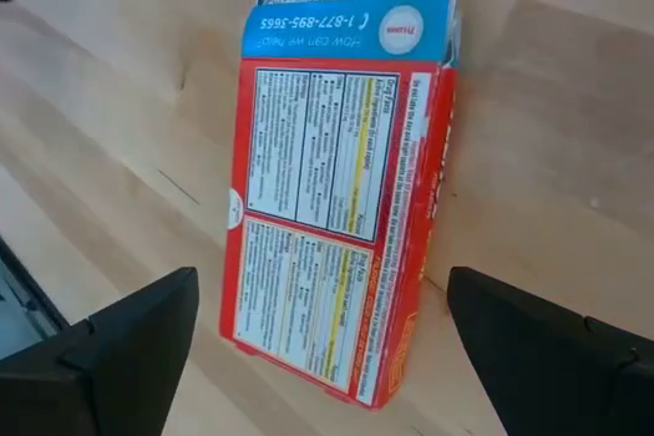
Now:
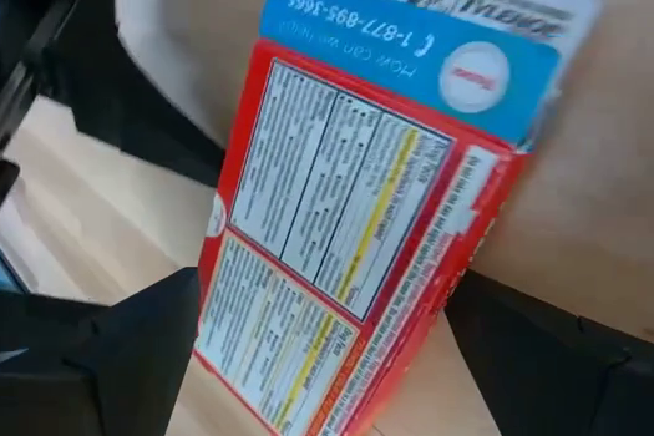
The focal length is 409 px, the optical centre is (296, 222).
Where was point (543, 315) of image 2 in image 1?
on the gripper
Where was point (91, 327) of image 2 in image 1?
on the gripper
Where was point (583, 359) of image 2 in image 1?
on the gripper
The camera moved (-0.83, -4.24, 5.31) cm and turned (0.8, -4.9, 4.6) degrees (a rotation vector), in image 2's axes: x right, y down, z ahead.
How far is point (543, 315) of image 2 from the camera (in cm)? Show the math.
Same point in image 1: it moves with the camera, so can't triangulate
Estimated depth ~ 7.7 cm
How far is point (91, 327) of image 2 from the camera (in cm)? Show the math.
Same point in image 1: it moves with the camera, so can't triangulate
Estimated depth ~ 7.0 cm
